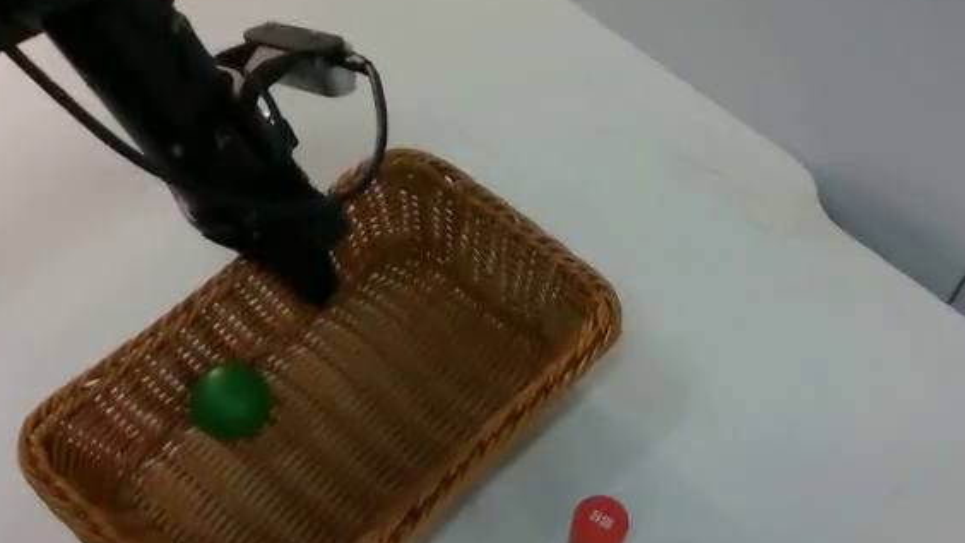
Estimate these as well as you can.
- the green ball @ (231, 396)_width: 4.5 cm
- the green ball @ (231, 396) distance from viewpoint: 59.5 cm
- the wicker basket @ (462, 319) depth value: 68.1 cm
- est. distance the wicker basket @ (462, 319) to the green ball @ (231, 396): 16.3 cm
